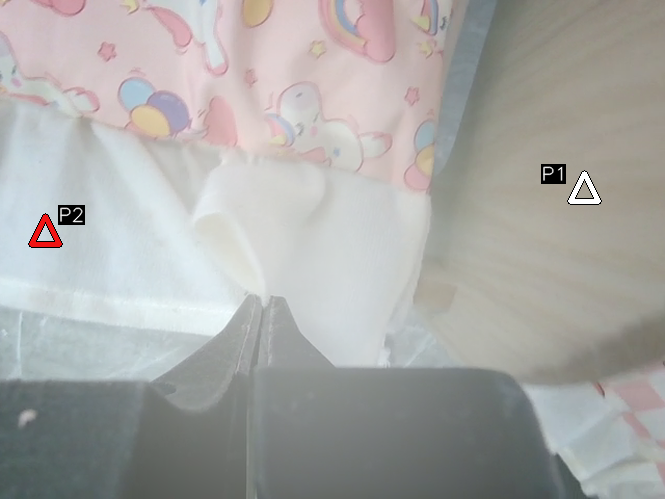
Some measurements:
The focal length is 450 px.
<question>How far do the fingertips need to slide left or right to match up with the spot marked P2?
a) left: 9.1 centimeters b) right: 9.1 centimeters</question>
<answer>a) left: 9.1 centimeters</answer>
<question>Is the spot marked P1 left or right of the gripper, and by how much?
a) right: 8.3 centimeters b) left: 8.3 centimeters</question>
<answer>a) right: 8.3 centimeters</answer>
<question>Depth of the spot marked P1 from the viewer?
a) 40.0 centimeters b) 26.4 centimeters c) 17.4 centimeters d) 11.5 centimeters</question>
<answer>d) 11.5 centimeters</answer>
